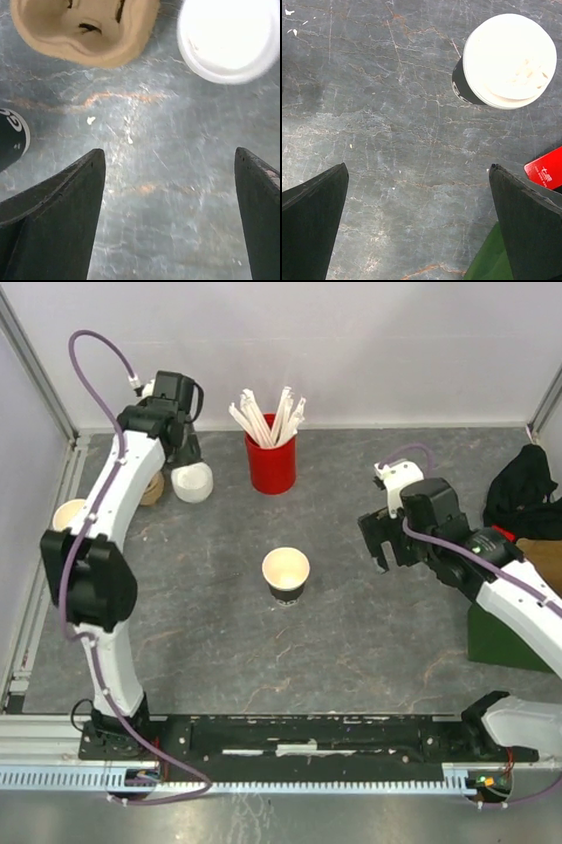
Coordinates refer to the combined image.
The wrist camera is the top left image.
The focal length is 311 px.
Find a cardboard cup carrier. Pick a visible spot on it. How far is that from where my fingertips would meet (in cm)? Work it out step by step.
Where the fingertips would meet: at (168, 156), depth: about 14.9 cm
Cardboard cup carrier: at (86, 2), depth: about 27.9 cm
Ahead = object depth - fingertip depth = 27.9 - 14.9 = 13.0 cm
Right of the fingertips: about -7.6 cm
Down from the fingertips: about -12.2 cm
Straight-line distance = sqrt(ahead^2 + right^2 + down^2) = sqrt(13.0^2 + (-7.6)^2 + (-12.2)^2) = 19.4 cm
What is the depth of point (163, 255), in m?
0.353
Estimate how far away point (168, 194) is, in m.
0.341
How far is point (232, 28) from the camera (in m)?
0.266
